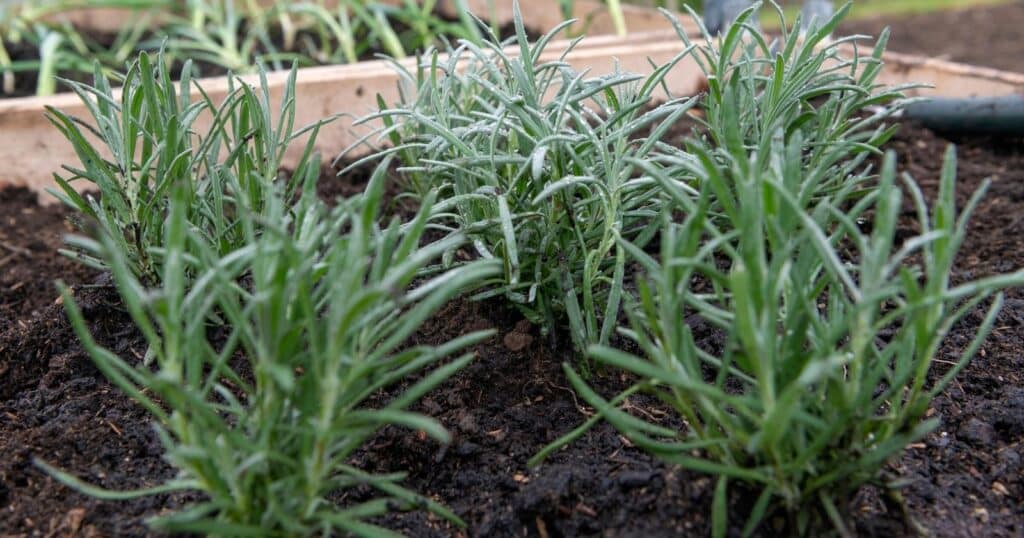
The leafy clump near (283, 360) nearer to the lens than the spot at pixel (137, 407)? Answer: Yep.
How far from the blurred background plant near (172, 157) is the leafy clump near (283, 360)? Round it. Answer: 22 cm.
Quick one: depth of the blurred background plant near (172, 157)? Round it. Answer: 83 cm.
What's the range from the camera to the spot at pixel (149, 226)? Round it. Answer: 86 cm.
